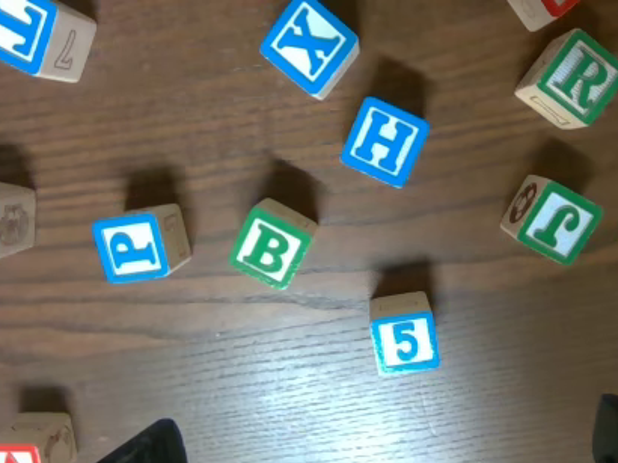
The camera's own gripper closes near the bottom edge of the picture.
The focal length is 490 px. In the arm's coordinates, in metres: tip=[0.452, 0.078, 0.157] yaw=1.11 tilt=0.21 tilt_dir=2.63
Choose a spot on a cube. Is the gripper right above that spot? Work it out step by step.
Cube: pixel (142, 242)
Where the gripper would land: (371, 266)
Offset right in the picture ≈ -0.103 m
Offset up in the picture ≈ 0.018 m
Picture right, in the arm's axes = (cos(yaw), sin(yaw)) = (cos(1.11), sin(1.11)) = (0.445, 0.896)
Picture up, in the arm's axes = (-sin(yaw), cos(yaw)) = (-0.896, 0.445)
Move = offset right × picture right + offset up × picture up = -0.103 × (0.445, 0.896) + 0.018 × (-0.896, 0.445) = (-0.062, -0.084) m
Goal = tip + move = (0.452, 0.078) + (-0.062, -0.084) = (0.390, -0.006) m
Distance to move = √((-0.062)² + (-0.084)²) = 0.104 m
Lined up (within 0.02 m)? 0.104 ≥ 0.02, so no
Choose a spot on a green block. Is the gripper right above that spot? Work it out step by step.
Green block: pixel (273, 246)
Where the gripper would land: (371, 266)
Offset right in the picture ≈ -0.045 m
Offset up in the picture ≈ 0.016 m
Picture right, in the arm's axes = (cos(yaw), sin(yaw)) = (cos(1.11), sin(1.11)) = (0.445, 0.896)
Picture up, in the arm's axes = (-sin(yaw), cos(yaw)) = (-0.896, 0.445)
Move = offset right × picture right + offset up × picture up = -0.045 × (0.445, 0.896) + 0.016 × (-0.896, 0.445) = (-0.034, -0.033) m
Goal = tip + move = (0.452, 0.078) + (-0.034, -0.033) = (0.418, 0.045) m
Distance to move = √((-0.034)² + (-0.033)²) = 0.047 m
Lined up (within 0.02 m)? 0.047 ≥ 0.02, so no
